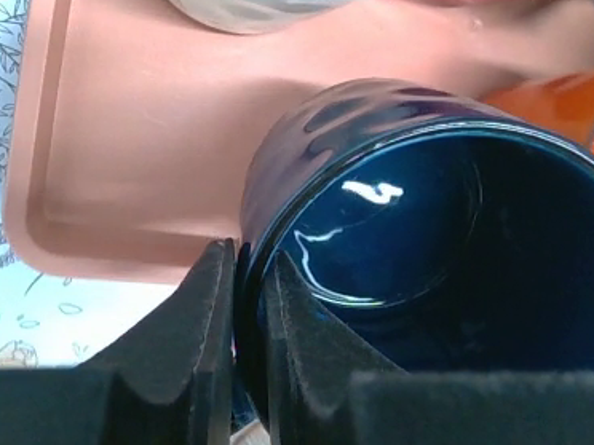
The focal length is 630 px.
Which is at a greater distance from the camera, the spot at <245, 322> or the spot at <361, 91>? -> The spot at <361, 91>
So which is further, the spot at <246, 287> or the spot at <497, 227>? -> The spot at <497, 227>
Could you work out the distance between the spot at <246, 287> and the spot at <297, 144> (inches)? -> 1.7 in
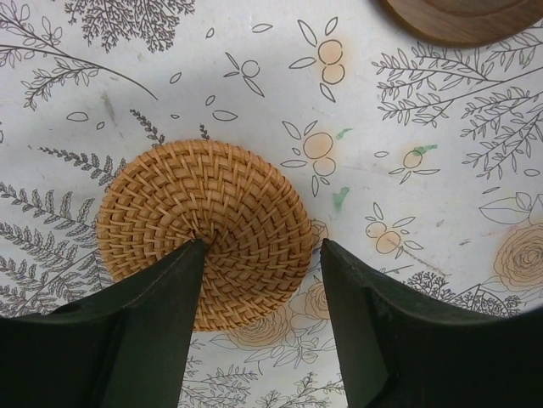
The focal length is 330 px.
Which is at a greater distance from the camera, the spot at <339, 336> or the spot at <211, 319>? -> The spot at <211, 319>
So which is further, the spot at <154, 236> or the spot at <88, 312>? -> The spot at <154, 236>
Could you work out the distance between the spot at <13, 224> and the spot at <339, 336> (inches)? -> 6.0 in
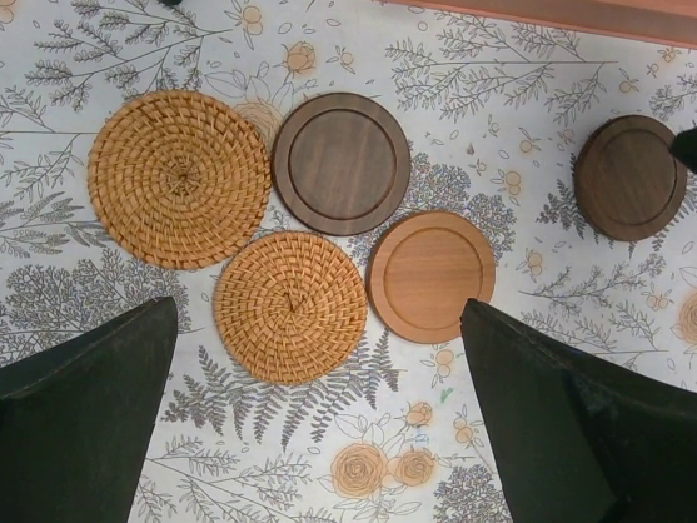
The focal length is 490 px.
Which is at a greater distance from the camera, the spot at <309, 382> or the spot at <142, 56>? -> The spot at <309, 382>
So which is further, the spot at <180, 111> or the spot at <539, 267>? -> The spot at <539, 267>
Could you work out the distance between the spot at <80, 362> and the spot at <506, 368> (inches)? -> 3.7 in
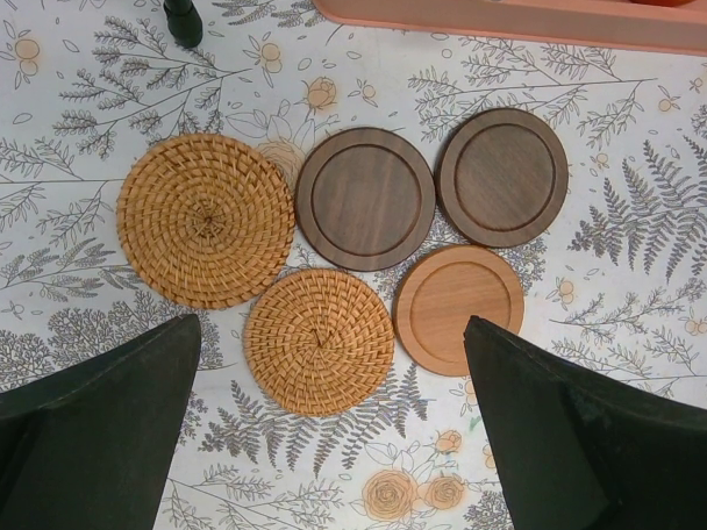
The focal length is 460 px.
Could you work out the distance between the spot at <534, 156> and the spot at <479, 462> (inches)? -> 8.6 in
